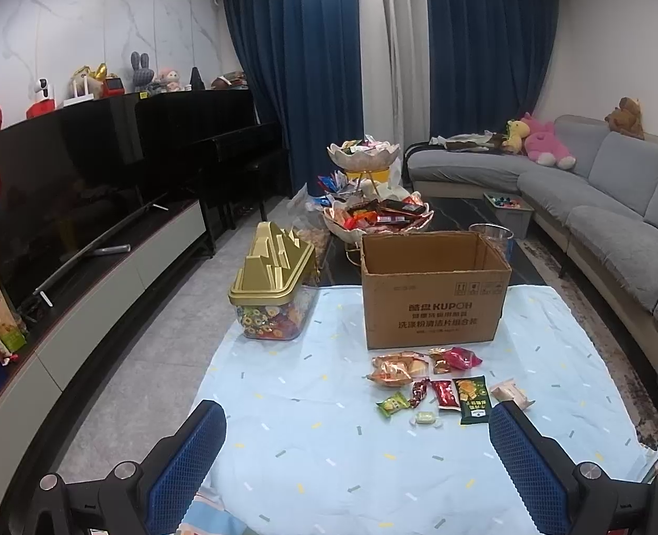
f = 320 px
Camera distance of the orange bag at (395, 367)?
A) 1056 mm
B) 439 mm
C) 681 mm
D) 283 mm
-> B
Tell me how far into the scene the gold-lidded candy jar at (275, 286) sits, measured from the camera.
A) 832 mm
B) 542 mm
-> B
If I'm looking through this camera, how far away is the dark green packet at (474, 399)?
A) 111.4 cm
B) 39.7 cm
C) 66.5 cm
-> B
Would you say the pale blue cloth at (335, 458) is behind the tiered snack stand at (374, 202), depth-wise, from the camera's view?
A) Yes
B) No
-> B
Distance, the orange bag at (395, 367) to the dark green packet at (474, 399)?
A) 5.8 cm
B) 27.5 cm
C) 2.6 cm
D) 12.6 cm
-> D
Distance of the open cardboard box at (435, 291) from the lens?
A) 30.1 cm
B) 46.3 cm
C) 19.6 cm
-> B
